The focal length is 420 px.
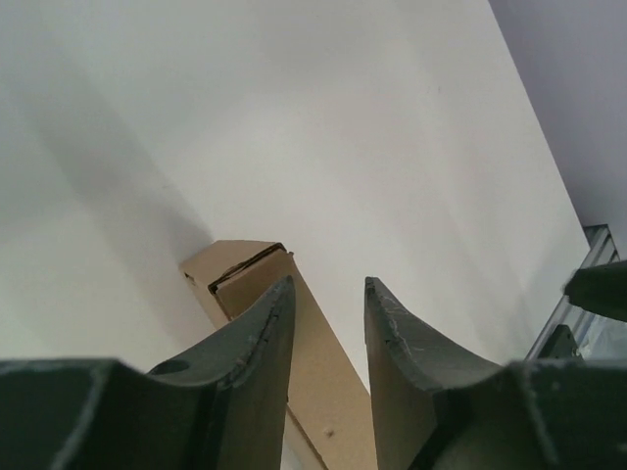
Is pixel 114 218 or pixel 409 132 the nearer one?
pixel 114 218

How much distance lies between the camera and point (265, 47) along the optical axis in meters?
0.321

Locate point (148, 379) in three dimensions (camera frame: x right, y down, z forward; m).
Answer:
(-0.016, 0.014, 0.041)

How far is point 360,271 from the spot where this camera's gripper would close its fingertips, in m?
0.197

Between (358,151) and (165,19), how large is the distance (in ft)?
0.565

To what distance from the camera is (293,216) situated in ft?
1.035

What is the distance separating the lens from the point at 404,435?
6.5cm

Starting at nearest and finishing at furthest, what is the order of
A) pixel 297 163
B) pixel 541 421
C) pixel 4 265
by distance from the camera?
1. pixel 541 421
2. pixel 4 265
3. pixel 297 163

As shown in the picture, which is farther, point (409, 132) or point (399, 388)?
point (409, 132)

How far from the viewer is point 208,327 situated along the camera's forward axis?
0.886ft

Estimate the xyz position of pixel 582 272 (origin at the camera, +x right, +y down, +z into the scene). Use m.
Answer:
(0.083, 0.012, 0.126)

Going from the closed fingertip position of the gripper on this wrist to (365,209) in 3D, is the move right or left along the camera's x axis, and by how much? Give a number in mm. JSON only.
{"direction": "right", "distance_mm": 40}

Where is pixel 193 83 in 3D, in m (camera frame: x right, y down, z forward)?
(-0.080, -0.101, 0.285)

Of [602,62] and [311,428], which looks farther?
[602,62]

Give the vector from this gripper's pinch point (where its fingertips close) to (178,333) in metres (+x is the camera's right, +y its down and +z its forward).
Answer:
(-0.087, 0.042, 0.110)

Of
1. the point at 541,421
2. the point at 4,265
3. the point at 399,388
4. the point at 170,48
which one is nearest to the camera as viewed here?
the point at 541,421

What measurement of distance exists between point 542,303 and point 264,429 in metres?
0.501

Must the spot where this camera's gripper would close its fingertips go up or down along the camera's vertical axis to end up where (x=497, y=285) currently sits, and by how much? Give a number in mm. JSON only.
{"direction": "down", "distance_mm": 36}

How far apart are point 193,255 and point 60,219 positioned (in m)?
0.075

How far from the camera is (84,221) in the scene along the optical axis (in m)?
0.240

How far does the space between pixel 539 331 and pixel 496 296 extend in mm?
92

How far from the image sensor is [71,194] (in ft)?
0.779

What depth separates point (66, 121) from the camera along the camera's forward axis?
24.1 centimetres

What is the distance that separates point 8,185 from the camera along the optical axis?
223 mm

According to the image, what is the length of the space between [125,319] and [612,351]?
24.61 inches

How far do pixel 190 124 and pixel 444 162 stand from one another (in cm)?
25.6

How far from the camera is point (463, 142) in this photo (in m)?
0.445
